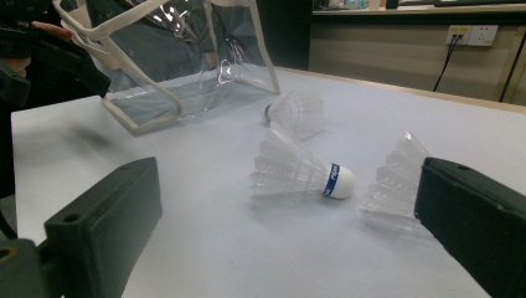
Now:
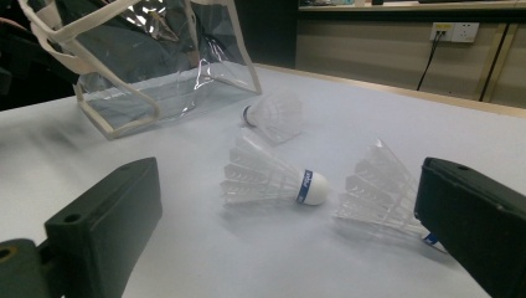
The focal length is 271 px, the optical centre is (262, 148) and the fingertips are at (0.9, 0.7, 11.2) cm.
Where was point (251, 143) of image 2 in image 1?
[280, 136]
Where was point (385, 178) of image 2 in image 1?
[416, 169]
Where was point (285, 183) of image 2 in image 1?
[313, 176]
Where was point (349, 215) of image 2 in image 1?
[378, 207]
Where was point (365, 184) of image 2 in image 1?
[396, 175]
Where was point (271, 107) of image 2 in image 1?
[292, 105]
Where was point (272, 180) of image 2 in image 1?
[300, 173]
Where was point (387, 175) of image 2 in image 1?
[418, 167]
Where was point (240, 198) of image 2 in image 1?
[267, 189]
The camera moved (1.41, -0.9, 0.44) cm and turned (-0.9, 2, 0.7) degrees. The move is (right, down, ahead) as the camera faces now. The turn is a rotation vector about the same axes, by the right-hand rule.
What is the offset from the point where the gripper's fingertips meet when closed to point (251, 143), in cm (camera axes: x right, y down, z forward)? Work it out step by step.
Same point in image 1: (280, 136)
Lens distortion: small
Without the rotation = (280, 136) rotated by (0.9, -2, -0.7) degrees = (270, 132)
Shift in x = 270 - 251 = 19 px
Pixels from centre = 270 - 262 = 8 px
Depth = (focal length · move right - pixels from centre · move ahead) / shift = (271 · 1.41 - 8 · 0.44) / 19 = (382.11 - 3.52) / 19 = 378.59 / 19 = 19.9 cm
Right of the camera = (x - centre x) · depth / focal length = (251 - 262) · 19.9 / 271 = -0.8 cm
Down from the camera = (y - centre y) · depth / focal length = (143 - 148) · 19.9 / 271 = -0.4 cm
From the fingertips = (right, down, depth) - fingertips = (-0.8, -0.4, 19.9) - (0.9, 0.7, 11.2) = (-1.7, -1.1, 8.7) cm
Between the fingers? no
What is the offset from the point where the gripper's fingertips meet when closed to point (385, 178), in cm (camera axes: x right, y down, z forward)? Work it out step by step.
Same point in image 1: (416, 169)
Lens distortion: small
Without the rotation = (416, 169) rotated by (0.9, -2, -0.7) degrees = (404, 163)
Shift in x = 404 - 385 = 19 px
Pixels from centre = 404 - 262 = 142 px
Depth = (focal length · move right - pixels from centre · move ahead) / shift = (271 · 1.41 - 142 · 0.44) / 19 = (382.11 - 62.48) / 19 = 319.63 / 19 = 16.8 cm
Right of the camera = (x - centre x) · depth / focal length = (385 - 262) · 16.8 / 271 = 7.6 cm
Down from the camera = (y - centre y) · depth / focal length = (178 - 148) · 16.8 / 271 = 1.9 cm
From the fingertips = (right, down, depth) - fingertips = (7.6, 1.9, 16.8) - (0.9, 0.7, 11.2) = (6.7, 1.2, 5.6) cm
Between the fingers? no
